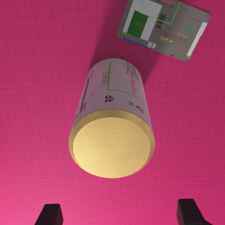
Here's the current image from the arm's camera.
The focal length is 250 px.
**Question:** Figure out the three-component gripper-frame offset to the card.
[A] left 47 millimetres / up 66 millimetres / forward 177 millimetres
[B] right 47 millimetres / down 66 millimetres / forward 177 millimetres
[C] right 47 millimetres / up 66 millimetres / forward 177 millimetres
[D] left 47 millimetres / down 66 millimetres / forward 177 millimetres
**Answer:** C

